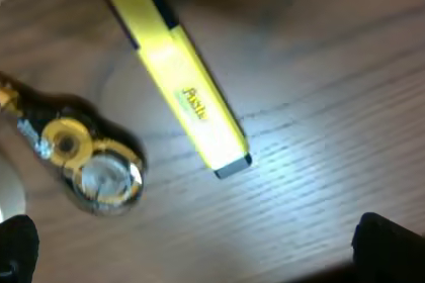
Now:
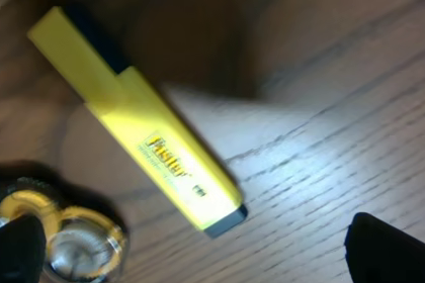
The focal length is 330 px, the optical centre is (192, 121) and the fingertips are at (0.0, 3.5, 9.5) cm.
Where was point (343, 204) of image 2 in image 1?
[325, 166]
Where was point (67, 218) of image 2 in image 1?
[99, 148]
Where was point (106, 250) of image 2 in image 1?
[129, 179]
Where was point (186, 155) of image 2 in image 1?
[211, 106]
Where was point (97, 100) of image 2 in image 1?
[148, 49]
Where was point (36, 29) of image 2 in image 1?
out of view
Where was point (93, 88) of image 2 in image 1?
[147, 38]
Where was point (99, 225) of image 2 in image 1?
[125, 158]
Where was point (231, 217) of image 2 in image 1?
[237, 164]
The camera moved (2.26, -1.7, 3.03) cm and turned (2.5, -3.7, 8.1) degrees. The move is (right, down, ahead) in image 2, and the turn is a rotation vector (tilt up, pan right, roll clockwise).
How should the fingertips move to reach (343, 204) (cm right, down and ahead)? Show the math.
In image 1: (325, 166)
Lens distortion: small
Without the rotation = (325, 166) rotated by (-2.5, 3.7, -8.1) degrees = (358, 161)
Parallax in y = 161 − 204 = -43 px
Pixels from centre = 161 − 121 = 40 px
Depth = (focal length × move down − pixels from centre × move ahead) ÷ parallax = (330 × (-1.7) − 40 × 3.03) ÷ (-43) = (-561 − 121.2) ÷ (-43) = -682.2 ÷ (-43) = 15.9 cm
Right of the camera = (x − centre x) × depth ÷ focal length = (343 − 192) × 15.9 ÷ 330 = 7.3 cm
Down from the camera = (y − centre y) × depth ÷ focal length = (204 − 121) × 15.9 ÷ 330 = 4.0 cm
Offset = (right, down, depth) − fingertips = (7.3, 4.0, 15.9) − (0.0, 3.5, 9.5) = (7.3, 0.5, 6.4) cm
Would the fingertips close on that exact spot? no
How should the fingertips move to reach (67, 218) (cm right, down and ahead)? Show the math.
In image 1: (99, 148)
Lens distortion: small
Without the rotation = (99, 148) rotated by (-2.5, 3.7, -8.1) degrees = (127, 173)
Parallax in x = 127 − 67 = 60 px
Pixels from centre = 127 − 192 = -65 px
Depth = (focal length × move right − pixels from centre × move ahead) ÷ parallax = (330 × 2.26 − (-65) × 3.03) ÷ 60 = (745.8 − (-196.95)) ÷ 60 = 942.75 ÷ 60 = 15.7 cm
Right of the camera = (x − centre x) × depth ÷ focal length = (67 − 192) × 15.7 ÷ 330 = -5.9 cm
Down from the camera = (y − centre y) × depth ÷ focal length = (218 − 121) × 15.7 ÷ 330 = 4.6 cm
Offset = (right, down, depth) − fingertips = (-5.9, 4.6, 15.7) − (0.0, 3.5, 9.5) = (-5.9, 1.1, 6.2) cm
Would the fingertips close on that exact spot? no
